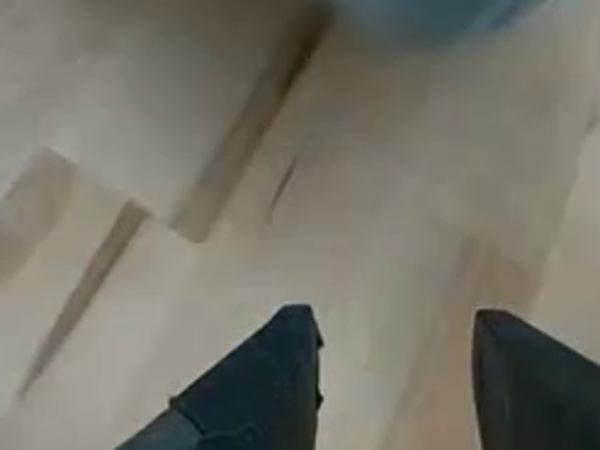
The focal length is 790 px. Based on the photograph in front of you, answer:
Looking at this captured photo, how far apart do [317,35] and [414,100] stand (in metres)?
0.034

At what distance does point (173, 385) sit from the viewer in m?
0.173

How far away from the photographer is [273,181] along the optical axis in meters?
0.198

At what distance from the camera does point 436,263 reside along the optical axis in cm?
21.1

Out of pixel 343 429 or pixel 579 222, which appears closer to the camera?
pixel 343 429

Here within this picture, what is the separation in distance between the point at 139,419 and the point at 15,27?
0.307 ft

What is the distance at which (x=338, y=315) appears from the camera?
19.5 centimetres

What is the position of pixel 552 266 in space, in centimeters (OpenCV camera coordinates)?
(7.4, 1.2, 22.8)

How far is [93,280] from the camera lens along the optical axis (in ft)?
0.566

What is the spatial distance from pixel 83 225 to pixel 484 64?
13.3 cm

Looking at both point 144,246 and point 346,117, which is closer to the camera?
point 144,246

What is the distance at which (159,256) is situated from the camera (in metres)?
0.180

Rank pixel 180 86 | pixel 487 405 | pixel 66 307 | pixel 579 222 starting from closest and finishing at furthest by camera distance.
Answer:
pixel 487 405 → pixel 66 307 → pixel 180 86 → pixel 579 222

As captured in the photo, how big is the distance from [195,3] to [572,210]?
0.416 feet

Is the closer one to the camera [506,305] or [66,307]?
[66,307]

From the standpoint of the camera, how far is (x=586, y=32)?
26.5cm

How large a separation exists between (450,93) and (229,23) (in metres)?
0.069

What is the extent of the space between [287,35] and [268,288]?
0.071 metres

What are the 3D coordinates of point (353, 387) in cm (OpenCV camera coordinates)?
(1.3, 3.9, 19.0)

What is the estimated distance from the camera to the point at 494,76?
0.790ft

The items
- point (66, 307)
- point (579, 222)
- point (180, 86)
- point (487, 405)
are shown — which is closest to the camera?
point (487, 405)

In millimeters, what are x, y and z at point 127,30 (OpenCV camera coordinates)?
(-43, -48, 194)

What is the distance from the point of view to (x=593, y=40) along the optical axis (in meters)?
0.266
